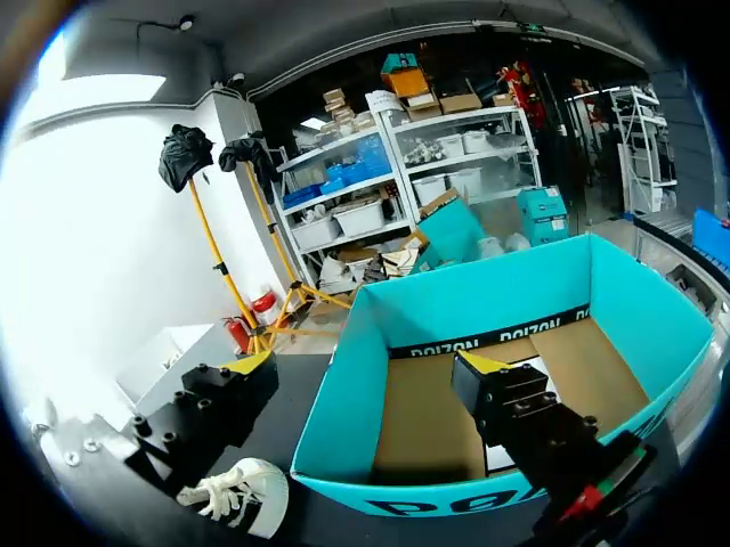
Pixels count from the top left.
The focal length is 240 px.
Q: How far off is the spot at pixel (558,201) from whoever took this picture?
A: Approximately 4.4 feet.
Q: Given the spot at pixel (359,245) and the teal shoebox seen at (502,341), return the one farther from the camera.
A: The spot at pixel (359,245) lies farther out.
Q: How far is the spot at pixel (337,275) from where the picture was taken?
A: The spot at pixel (337,275) sits about 8.1 feet away.
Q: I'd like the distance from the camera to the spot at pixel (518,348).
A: Maybe 1.0 feet.
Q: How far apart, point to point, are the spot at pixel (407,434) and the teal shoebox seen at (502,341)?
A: About 0.7 feet apart.
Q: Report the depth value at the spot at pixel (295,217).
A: Looks like 7.5 feet.
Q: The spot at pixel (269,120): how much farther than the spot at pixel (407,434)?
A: The spot at pixel (269,120) is 6.7 feet farther back.
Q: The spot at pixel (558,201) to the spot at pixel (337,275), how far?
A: Roughly 7.1 feet.
